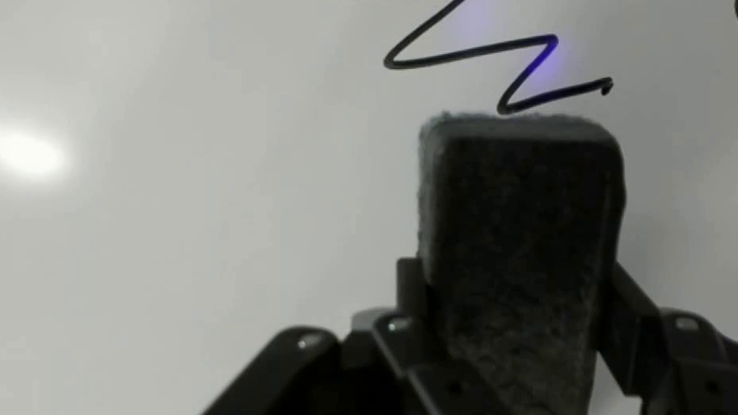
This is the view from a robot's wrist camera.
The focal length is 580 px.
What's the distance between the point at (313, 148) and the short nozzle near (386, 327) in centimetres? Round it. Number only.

no short nozzle visible

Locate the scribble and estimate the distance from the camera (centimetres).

(473, 51), 24 cm

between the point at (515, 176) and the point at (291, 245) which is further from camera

point at (291, 245)

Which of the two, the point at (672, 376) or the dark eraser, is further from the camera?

dark eraser

